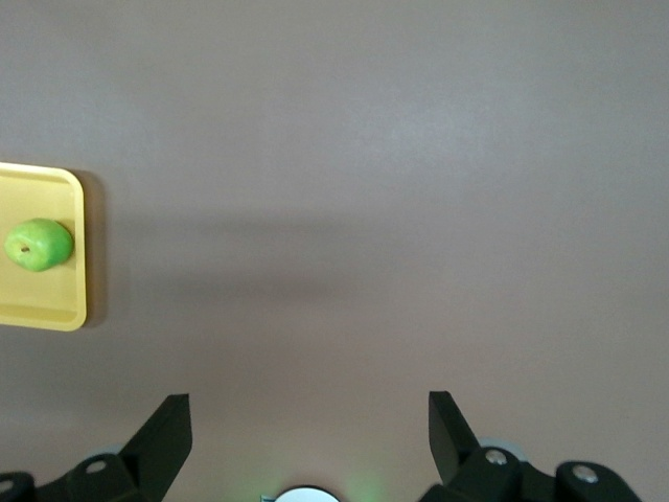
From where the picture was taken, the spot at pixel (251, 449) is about 72.9 centimeters away.
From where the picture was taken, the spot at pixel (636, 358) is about 64.9 centimeters away.
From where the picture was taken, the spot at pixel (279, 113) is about 60.1 centimeters away.
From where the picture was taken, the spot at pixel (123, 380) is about 71.4 centimeters away.
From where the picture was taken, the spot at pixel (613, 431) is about 67.9 centimeters away.
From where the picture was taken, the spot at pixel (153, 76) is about 59.9 centimeters away.
